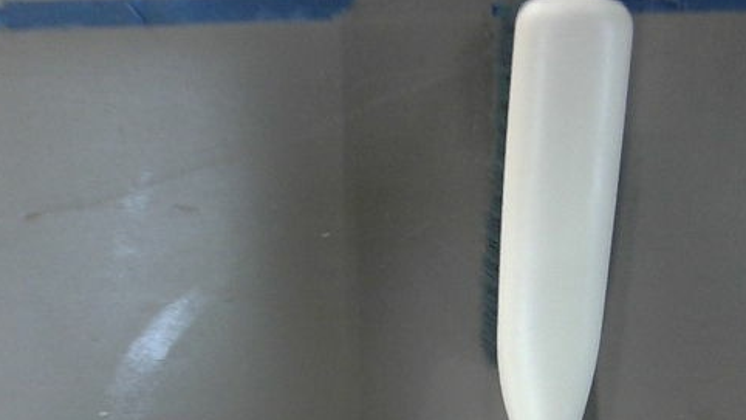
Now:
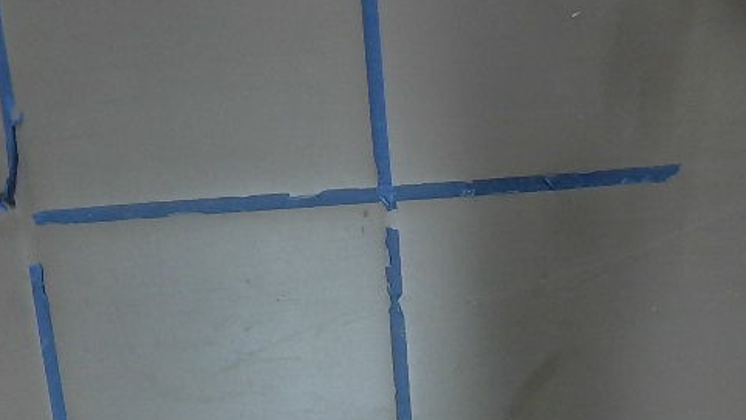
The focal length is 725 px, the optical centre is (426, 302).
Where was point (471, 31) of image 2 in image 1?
out of view
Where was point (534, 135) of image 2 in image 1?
out of view
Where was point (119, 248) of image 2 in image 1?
out of view
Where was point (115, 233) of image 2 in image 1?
out of view
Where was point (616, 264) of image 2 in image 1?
[258, 159]
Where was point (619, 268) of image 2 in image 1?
[263, 167]
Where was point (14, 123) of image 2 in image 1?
out of view
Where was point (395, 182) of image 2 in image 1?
out of view
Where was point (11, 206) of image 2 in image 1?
out of view
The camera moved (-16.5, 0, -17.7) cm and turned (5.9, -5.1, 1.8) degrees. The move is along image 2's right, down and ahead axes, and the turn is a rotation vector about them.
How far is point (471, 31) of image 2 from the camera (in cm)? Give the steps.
Match in image 1: out of view, so can't triangulate
Depth by eye ≈ 44.5 cm
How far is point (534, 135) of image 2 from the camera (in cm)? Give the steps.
Match in image 1: out of view, so can't triangulate
Depth by eye ≈ 45.7 cm
